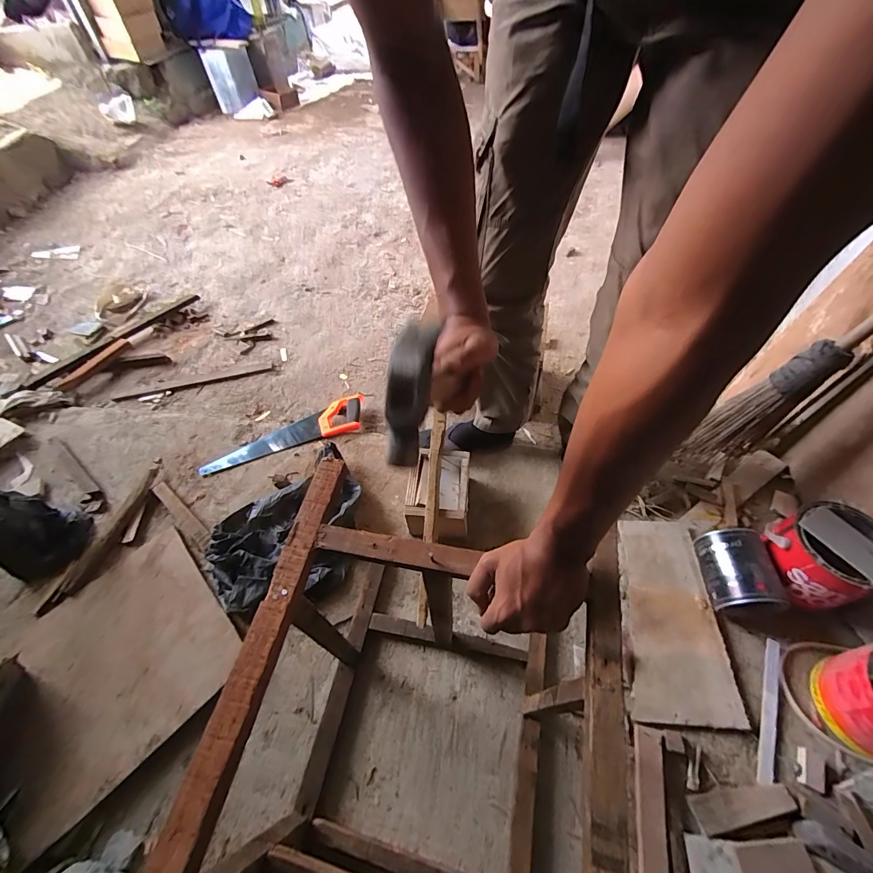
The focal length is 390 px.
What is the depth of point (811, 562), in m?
0.63
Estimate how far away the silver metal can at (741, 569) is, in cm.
71.8
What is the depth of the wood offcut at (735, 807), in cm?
57.2
